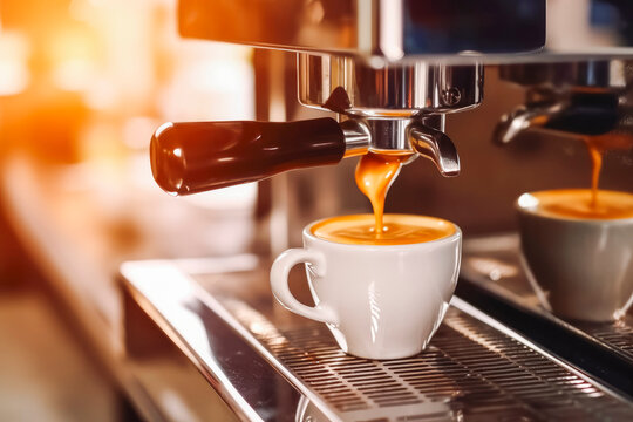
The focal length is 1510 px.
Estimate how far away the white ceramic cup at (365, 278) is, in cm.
60.8
